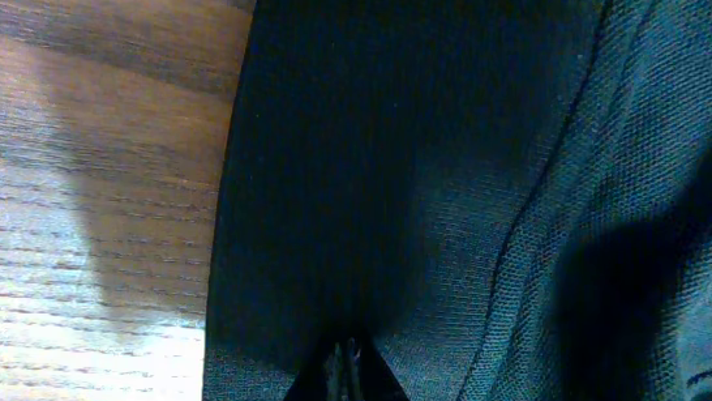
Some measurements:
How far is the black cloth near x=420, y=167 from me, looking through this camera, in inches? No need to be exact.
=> 3 inches
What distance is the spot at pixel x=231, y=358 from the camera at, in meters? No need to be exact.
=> 0.09 meters
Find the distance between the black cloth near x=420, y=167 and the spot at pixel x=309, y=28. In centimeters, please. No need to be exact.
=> 3 centimeters
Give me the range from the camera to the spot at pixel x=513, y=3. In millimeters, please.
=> 77 millimeters
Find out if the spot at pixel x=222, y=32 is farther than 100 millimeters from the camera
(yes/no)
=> no
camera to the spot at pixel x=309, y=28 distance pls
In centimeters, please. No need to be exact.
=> 7 centimeters
